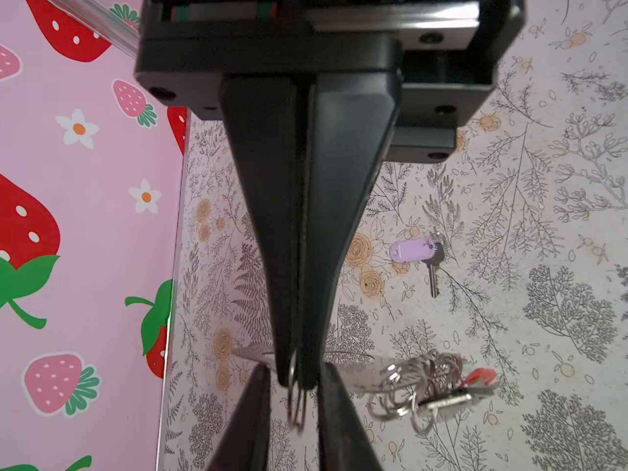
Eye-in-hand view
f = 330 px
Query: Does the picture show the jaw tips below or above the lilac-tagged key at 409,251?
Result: below
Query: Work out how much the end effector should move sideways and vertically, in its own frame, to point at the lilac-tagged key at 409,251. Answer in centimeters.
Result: 13.0 right, 13.2 down
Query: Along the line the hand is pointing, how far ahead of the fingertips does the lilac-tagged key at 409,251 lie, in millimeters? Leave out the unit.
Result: 236
